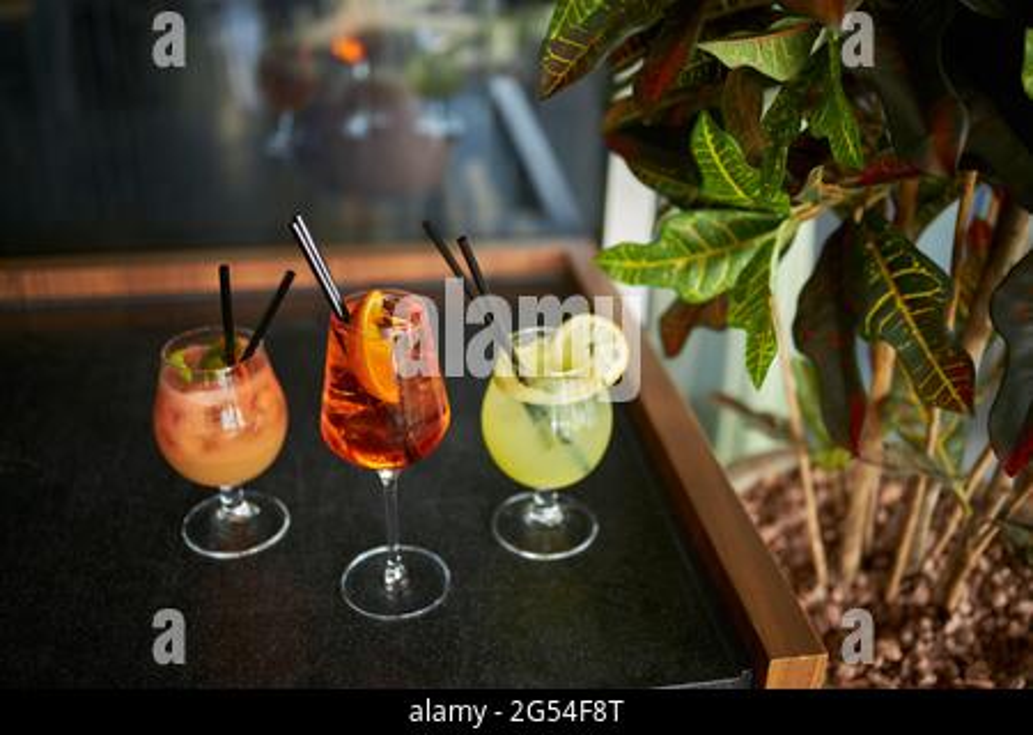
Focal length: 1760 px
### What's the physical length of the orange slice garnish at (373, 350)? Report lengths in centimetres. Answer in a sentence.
Judging from the image, the orange slice garnish at (373, 350) is about 6.4 centimetres long.

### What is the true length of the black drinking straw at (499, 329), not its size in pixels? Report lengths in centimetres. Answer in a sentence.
The estimated length of the black drinking straw at (499, 329) is 18.8 centimetres.

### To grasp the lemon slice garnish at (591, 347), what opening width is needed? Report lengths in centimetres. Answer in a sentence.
The width across the lemon slice garnish at (591, 347) works out to 5.1 centimetres.

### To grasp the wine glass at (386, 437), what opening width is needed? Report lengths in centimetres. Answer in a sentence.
The real width of the wine glass at (386, 437) is roughly 7.5 centimetres.

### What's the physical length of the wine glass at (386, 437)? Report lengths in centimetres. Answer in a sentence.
At its longest, the wine glass at (386, 437) measures roughly 20.2 centimetres.

